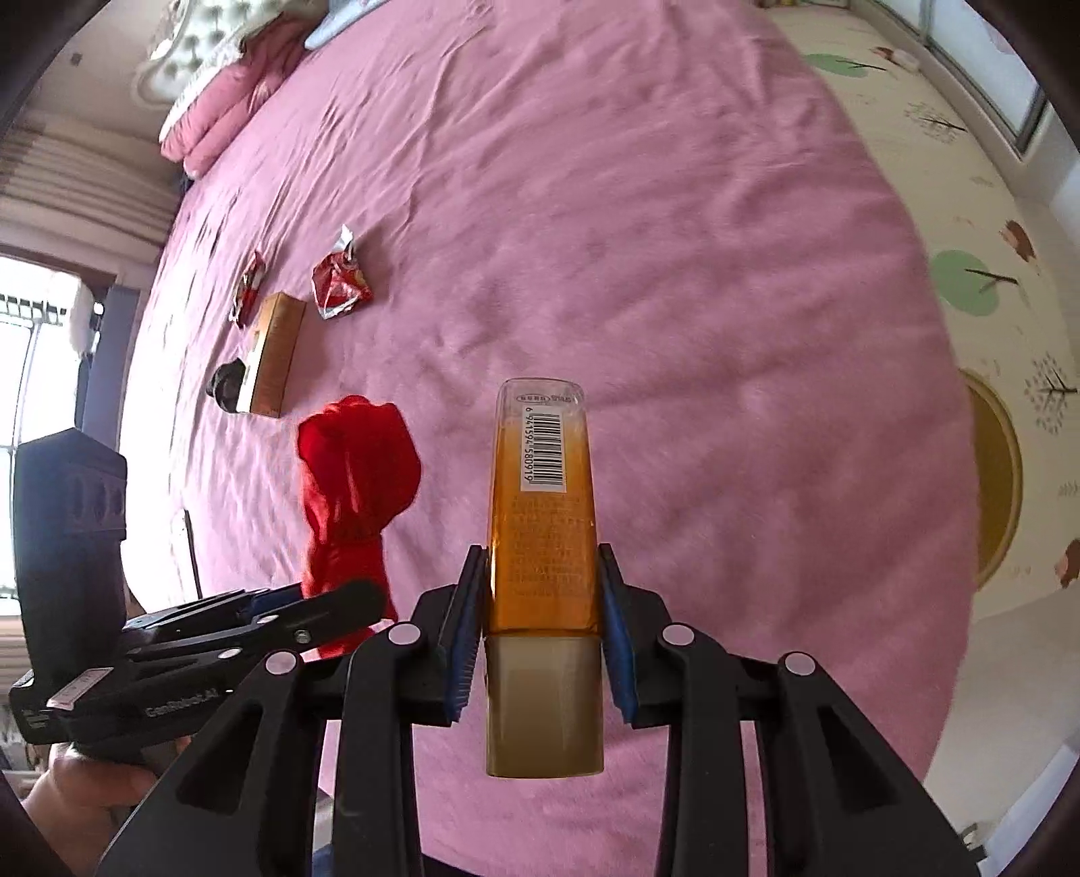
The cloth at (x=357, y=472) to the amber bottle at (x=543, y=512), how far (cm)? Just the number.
6.9
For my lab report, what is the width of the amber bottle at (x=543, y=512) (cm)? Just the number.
2.7
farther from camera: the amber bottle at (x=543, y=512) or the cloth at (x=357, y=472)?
cloth
